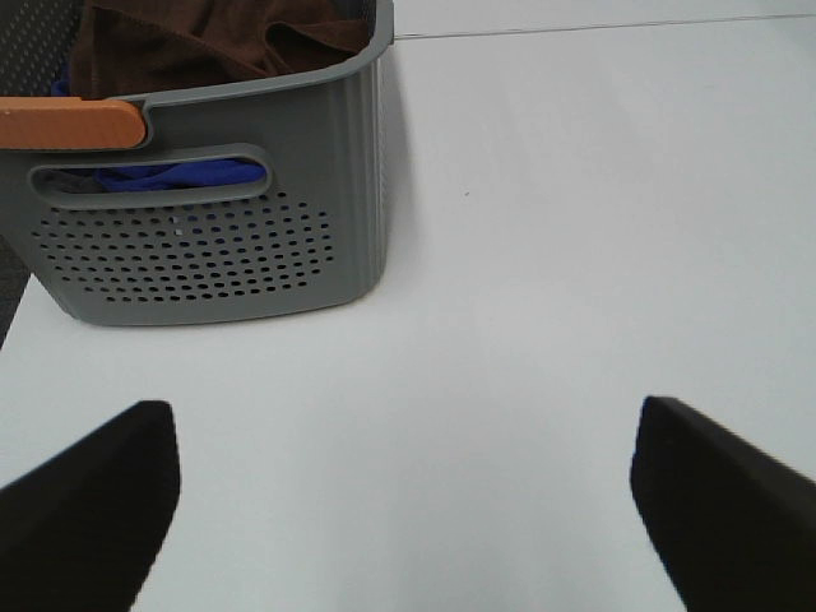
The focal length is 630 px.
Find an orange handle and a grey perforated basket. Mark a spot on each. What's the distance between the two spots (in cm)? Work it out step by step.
Orange handle: at (69, 124), depth: about 28.8 cm
Grey perforated basket: at (255, 241), depth: about 37.4 cm
Gap in the image plane: about 7.9 cm
Depth gap = 37.4 - 28.8 = 8.6 cm
Straight-line distance = sqrt(gap in the image plane^2 + depth gap^2) = sqrt(7.9^2 + 8.6^2) = 11.7 cm
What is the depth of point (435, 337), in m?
0.430
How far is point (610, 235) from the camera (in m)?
0.486
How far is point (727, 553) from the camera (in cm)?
9.2
